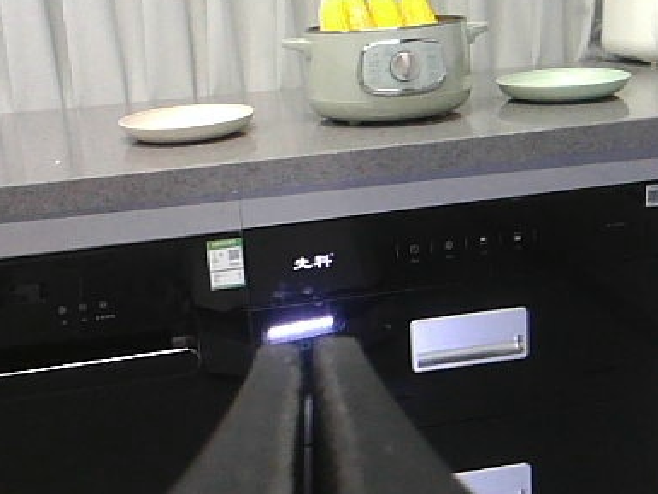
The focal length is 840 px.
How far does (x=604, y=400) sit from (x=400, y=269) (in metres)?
0.36

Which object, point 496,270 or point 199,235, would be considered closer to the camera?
point 199,235

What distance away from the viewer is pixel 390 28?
118.6cm

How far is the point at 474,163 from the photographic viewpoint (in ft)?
3.58

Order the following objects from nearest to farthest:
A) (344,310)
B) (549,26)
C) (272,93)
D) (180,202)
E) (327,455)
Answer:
1. (327,455)
2. (180,202)
3. (344,310)
4. (272,93)
5. (549,26)

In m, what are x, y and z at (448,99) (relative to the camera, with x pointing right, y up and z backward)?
(0.174, 0.213, -1.230)

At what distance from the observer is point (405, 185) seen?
1.08 m

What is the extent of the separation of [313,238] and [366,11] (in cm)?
40.1

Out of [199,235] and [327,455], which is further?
[199,235]

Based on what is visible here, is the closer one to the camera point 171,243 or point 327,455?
point 327,455

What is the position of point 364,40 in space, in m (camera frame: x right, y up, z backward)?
(0.051, 0.289, -1.175)

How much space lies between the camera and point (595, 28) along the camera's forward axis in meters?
1.77

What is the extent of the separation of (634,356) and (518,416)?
181mm

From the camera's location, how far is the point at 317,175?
3.472 ft

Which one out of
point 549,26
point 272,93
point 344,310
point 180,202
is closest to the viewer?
point 180,202

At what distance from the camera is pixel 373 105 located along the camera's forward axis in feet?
3.95

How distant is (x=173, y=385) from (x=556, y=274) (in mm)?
528

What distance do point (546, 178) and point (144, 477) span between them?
25.82 inches

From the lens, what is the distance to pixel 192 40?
5.292ft

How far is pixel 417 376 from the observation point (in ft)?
3.83

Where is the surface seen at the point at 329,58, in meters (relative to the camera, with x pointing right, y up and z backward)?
(0.000, 0.273, -1.220)

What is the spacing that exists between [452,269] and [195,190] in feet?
1.16

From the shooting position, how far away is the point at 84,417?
1.10 metres
